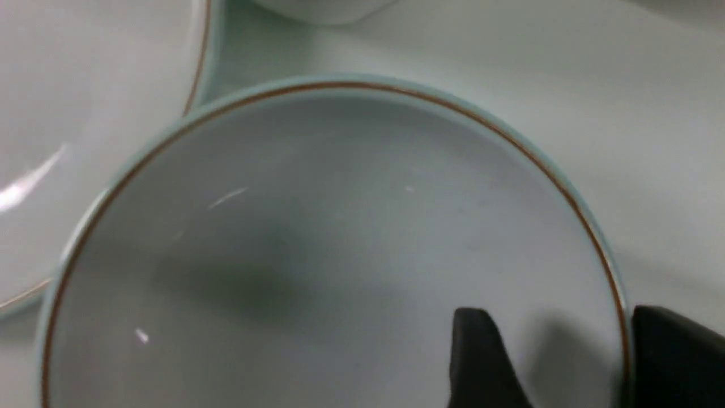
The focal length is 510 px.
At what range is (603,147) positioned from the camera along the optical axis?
0.155m

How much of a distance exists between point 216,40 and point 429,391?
11.7 centimetres

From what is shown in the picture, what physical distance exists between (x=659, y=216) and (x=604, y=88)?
0.042 metres

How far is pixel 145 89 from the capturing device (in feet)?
0.476

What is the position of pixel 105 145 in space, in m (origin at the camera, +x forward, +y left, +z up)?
(0.146, 0.075, 0.019)

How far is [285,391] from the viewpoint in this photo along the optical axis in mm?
153

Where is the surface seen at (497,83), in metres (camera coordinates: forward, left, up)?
(0.157, -0.038, 0.039)

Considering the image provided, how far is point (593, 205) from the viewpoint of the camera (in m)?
0.154

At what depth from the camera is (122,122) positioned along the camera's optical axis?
0.145 m

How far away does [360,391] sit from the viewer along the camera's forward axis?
0.500 feet

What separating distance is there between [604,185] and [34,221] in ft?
0.542

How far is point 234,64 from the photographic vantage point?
0.516 ft

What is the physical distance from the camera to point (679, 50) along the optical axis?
0.514 feet

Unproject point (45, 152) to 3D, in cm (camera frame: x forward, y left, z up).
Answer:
(14.8, 9.4, 1.7)

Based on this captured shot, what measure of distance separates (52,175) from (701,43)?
19.6 cm

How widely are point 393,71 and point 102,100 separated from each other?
0.278ft

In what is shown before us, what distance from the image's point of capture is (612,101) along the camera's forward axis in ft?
0.512
